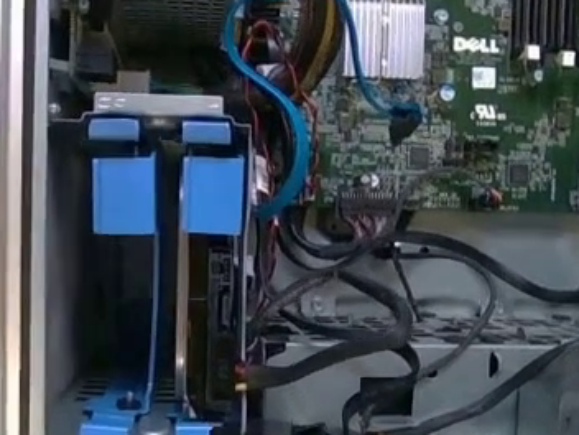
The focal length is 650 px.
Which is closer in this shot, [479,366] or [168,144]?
[168,144]

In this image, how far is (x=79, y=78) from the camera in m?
0.233

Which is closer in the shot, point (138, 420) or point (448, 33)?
point (138, 420)

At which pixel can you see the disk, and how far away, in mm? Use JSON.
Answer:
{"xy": [217, 320], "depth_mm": 227}

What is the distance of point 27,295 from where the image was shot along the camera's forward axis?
0.201 m

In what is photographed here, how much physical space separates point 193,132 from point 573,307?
0.269 m

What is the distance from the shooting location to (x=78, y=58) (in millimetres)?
230

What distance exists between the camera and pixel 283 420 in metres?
0.280

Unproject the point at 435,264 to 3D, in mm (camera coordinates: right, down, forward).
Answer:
(84, 28, 390)

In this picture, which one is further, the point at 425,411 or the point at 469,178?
the point at 469,178

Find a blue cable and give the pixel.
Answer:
(301,155)

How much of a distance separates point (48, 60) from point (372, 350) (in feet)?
0.568

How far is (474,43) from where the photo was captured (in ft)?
1.249

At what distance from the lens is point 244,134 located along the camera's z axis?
226 millimetres

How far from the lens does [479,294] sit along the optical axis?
394mm

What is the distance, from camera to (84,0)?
23.3 centimetres

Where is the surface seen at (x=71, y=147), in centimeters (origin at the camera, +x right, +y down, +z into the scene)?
(-8.2, -2.6, 24.0)

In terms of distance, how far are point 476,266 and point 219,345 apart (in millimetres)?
214

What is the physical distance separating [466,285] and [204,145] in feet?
0.737
